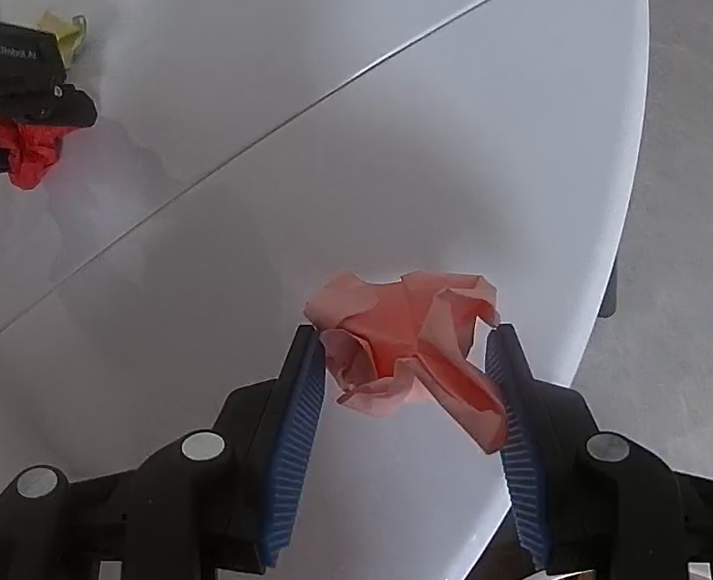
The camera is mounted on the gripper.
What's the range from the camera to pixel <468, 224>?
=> 166 mm
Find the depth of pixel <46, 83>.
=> 186 mm
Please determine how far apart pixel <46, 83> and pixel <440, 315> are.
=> 177 mm
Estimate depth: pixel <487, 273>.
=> 160 mm
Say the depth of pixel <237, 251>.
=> 194 mm
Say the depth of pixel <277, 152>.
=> 201 mm
